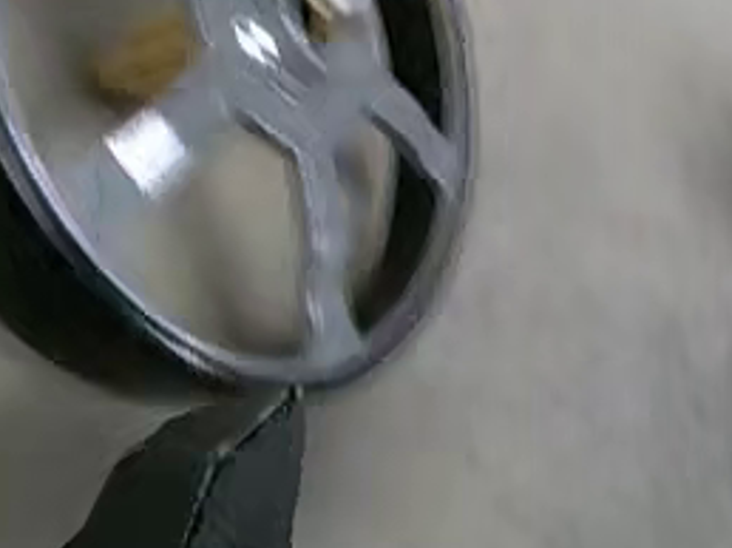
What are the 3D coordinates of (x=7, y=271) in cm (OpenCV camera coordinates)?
(-3.3, 0.0, 10.6)

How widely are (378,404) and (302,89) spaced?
44 mm

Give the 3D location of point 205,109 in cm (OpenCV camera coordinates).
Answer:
(-1.6, -1.7, 11.7)

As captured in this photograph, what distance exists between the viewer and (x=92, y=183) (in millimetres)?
107

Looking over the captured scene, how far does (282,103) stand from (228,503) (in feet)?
0.19

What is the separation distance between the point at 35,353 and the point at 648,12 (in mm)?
182

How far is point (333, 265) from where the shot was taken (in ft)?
0.42

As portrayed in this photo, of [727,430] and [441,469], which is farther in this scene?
[727,430]

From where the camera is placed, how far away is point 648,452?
0.19 m

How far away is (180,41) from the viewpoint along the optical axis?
129 mm

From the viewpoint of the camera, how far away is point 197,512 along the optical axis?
74 mm

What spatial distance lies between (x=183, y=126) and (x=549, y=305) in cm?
8.7

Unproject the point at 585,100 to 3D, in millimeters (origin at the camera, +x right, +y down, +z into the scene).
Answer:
(43, -34, 220)

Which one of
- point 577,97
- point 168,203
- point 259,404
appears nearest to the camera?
point 259,404

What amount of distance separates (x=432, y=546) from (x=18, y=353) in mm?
60

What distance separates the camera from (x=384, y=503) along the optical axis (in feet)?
0.47

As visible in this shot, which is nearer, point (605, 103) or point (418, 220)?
point (418, 220)

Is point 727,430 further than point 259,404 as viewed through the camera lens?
Yes

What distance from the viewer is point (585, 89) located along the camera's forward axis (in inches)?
8.74

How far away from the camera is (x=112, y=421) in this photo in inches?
4.74

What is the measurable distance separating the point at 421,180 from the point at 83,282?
5.8cm

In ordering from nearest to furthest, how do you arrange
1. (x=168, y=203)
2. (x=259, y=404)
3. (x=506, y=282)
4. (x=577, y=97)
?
1. (x=259, y=404)
2. (x=168, y=203)
3. (x=506, y=282)
4. (x=577, y=97)

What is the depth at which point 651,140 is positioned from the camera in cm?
23.2
